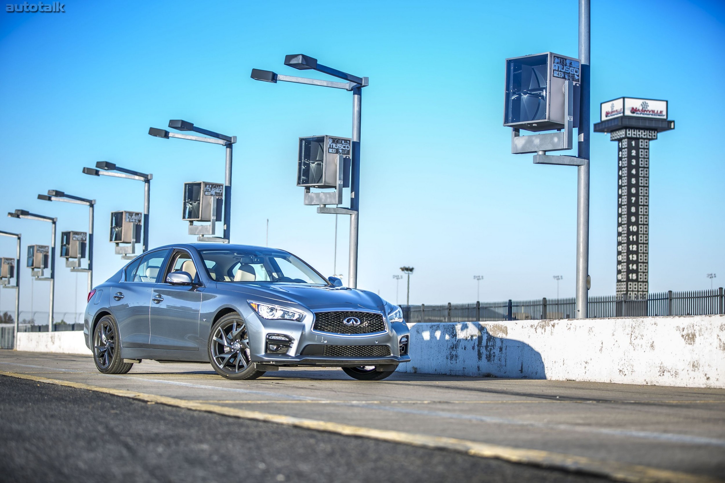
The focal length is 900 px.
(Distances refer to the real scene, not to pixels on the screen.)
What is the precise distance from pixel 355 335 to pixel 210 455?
5.08 metres

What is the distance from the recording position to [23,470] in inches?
156

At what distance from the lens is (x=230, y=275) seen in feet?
33.8

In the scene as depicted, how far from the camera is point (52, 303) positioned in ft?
159

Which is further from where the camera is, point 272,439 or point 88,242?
point 88,242

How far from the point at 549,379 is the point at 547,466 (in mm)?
8399

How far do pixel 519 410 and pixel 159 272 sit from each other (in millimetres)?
5903

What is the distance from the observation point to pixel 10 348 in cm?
7162

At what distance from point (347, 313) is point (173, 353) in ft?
7.36

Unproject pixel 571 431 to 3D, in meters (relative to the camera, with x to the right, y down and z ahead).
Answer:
(1.17, 1.07, 5.06)

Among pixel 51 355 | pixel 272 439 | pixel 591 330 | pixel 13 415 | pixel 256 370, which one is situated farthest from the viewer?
pixel 51 355

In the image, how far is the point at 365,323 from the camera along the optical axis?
9422 mm

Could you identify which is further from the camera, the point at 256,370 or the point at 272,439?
the point at 256,370

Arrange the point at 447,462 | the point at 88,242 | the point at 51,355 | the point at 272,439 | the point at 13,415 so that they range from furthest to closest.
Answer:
1. the point at 88,242
2. the point at 51,355
3. the point at 13,415
4. the point at 272,439
5. the point at 447,462

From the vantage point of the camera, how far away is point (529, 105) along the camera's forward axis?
13.5 metres

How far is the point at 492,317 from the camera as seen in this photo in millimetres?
30047

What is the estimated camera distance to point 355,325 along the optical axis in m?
9.35

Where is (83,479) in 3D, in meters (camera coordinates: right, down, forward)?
(-1.15, 0.98, 3.73)

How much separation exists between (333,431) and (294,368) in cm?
873

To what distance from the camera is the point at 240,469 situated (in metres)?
3.90

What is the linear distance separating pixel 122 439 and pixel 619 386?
6871 millimetres

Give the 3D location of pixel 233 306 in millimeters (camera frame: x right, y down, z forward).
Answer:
(-1353, 686, 9477)

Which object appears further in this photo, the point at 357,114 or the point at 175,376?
the point at 357,114
